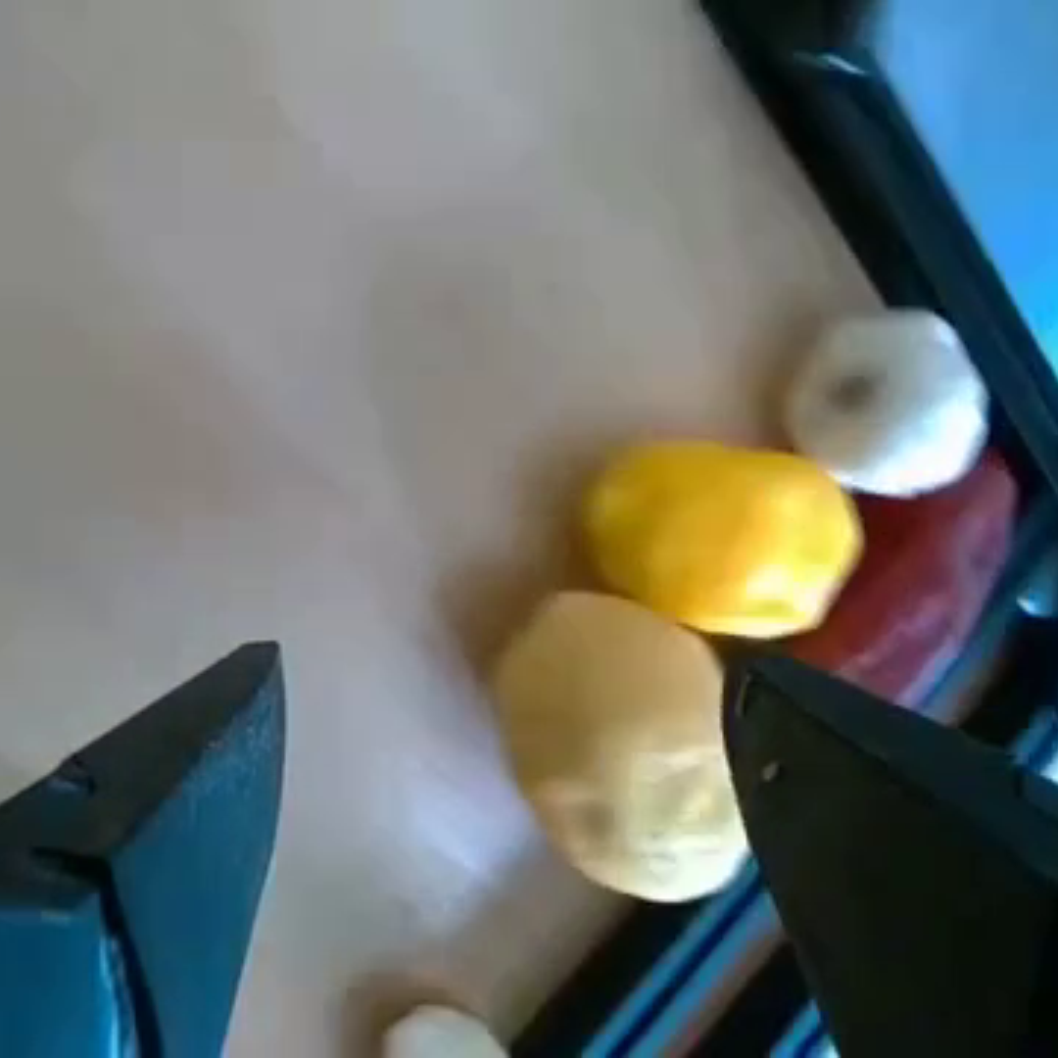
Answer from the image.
Is the brighter yellow fruit @ (721, 524) slimmer than 2.9 cm?
=> No
How do I get the pale yellow lemon-like fruit @ (609, 677) to the location of the brighter yellow fruit @ (721, 524)? Answer in camera directions: left/right, up/down, forward/back. Use cm.
=> 2.7 right / 3.3 up / 0.7 forward
